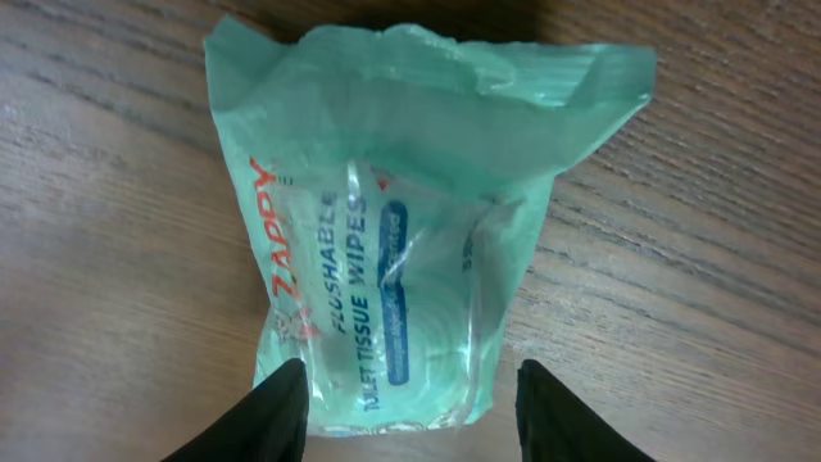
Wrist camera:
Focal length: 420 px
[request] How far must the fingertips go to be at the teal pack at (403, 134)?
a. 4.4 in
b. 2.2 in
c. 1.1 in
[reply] b.
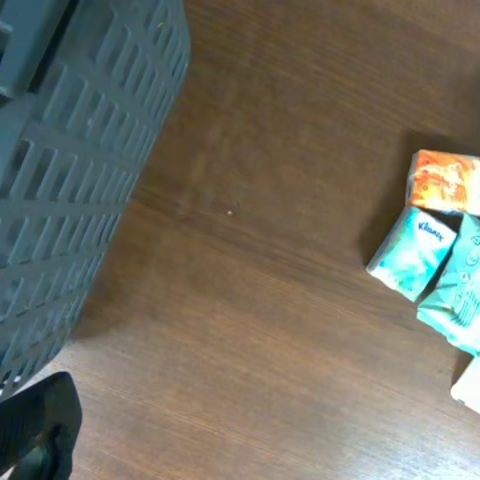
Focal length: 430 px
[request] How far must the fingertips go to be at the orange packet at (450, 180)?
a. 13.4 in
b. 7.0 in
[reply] a.
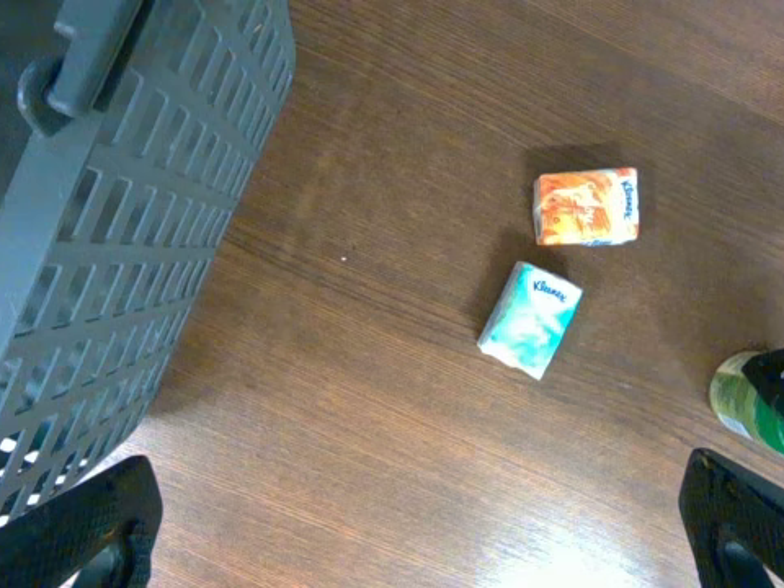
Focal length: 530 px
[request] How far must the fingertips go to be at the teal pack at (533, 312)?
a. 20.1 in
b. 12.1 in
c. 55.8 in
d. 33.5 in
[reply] b.
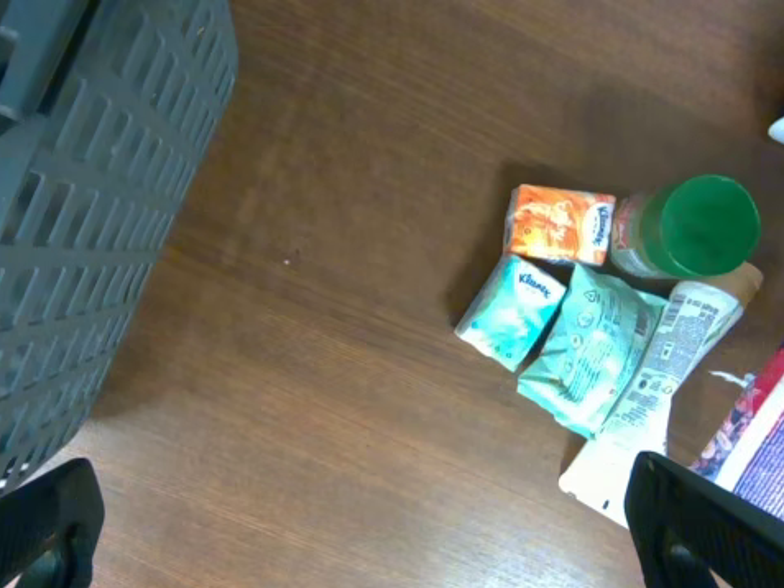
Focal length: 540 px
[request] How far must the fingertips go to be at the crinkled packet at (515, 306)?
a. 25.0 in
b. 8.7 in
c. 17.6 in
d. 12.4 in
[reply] d.
